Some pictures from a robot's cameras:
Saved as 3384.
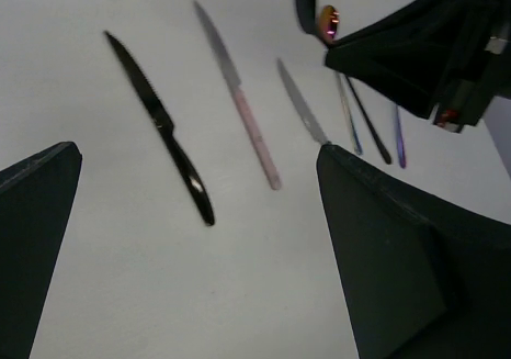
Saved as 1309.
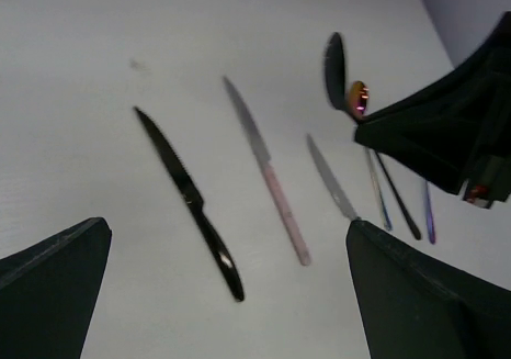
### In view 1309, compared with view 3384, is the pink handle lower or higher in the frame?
lower

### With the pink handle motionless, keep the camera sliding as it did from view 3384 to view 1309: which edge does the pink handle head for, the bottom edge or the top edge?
the bottom edge

